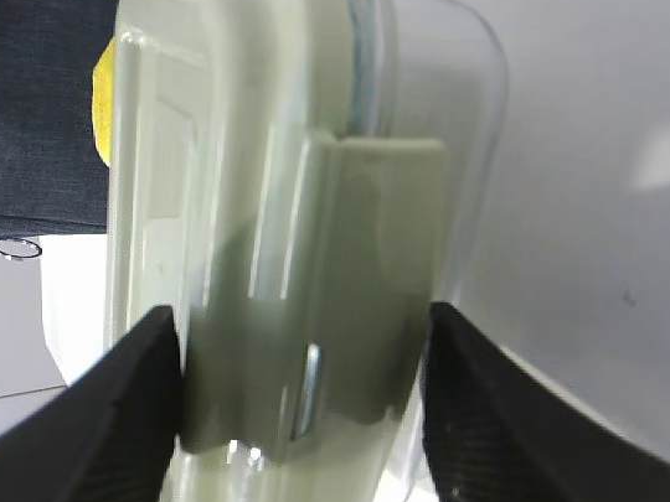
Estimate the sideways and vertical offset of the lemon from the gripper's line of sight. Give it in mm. left by 80 millimetres, up by 13 millimetres
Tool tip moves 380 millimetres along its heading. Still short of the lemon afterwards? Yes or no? no
